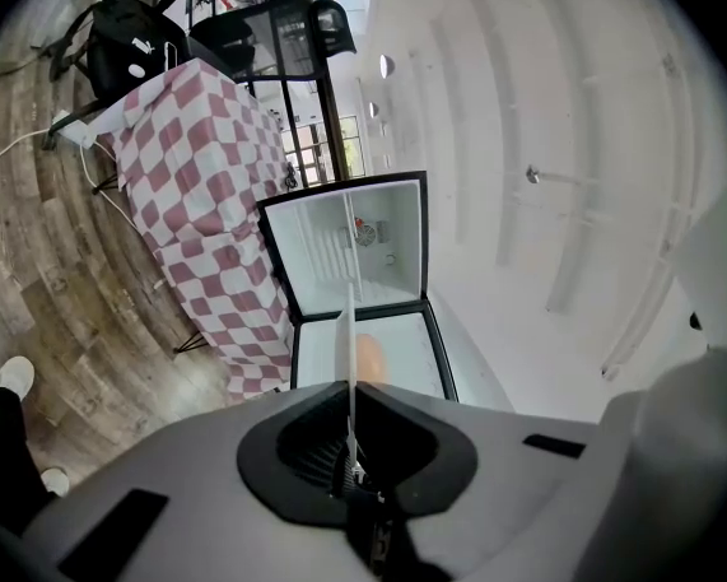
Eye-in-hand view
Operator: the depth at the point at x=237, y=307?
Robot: I'd say 49.2 cm.
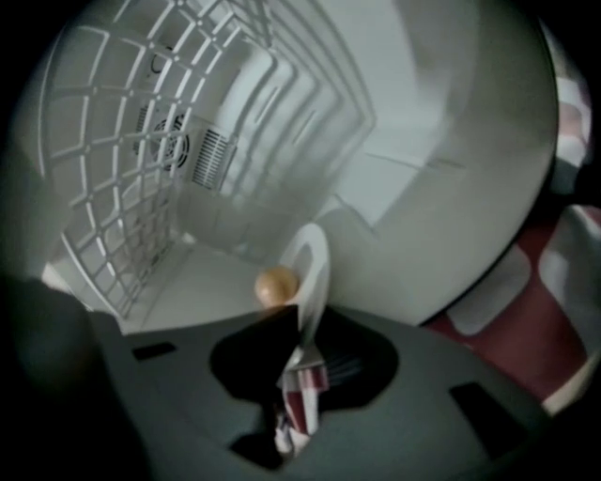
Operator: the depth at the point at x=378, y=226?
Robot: I'd say 9.6 cm.
